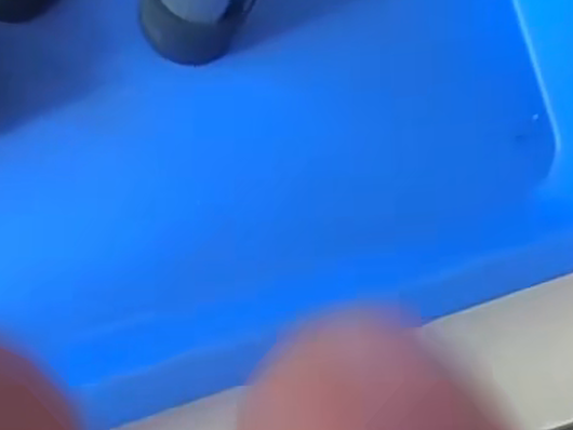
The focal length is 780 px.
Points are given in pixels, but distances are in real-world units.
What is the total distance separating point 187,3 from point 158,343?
115mm

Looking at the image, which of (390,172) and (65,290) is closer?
(65,290)

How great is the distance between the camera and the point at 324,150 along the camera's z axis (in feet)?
0.95

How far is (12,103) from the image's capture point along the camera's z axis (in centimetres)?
25.8

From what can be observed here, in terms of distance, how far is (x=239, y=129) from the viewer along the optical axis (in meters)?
0.28

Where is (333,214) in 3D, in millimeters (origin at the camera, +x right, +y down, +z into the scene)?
(17, 0, 289)

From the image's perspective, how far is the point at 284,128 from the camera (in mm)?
286

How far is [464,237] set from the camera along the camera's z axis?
0.935ft

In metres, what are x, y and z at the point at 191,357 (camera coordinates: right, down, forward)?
(-0.033, 0.049, 0.268)

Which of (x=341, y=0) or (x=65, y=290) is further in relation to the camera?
(x=341, y=0)

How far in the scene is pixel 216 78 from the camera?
279mm

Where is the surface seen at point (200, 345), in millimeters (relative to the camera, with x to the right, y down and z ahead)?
(-30, 45, 271)

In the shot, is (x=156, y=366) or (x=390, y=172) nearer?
(x=156, y=366)

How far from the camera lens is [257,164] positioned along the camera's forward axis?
0.934 ft

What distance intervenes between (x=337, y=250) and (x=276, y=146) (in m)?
0.04

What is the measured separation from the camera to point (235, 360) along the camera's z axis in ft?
0.89

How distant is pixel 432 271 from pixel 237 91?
0.313 feet

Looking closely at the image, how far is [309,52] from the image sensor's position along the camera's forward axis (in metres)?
0.29

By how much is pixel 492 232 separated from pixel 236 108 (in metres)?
0.10

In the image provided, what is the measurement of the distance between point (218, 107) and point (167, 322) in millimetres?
79

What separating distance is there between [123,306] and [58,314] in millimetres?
22
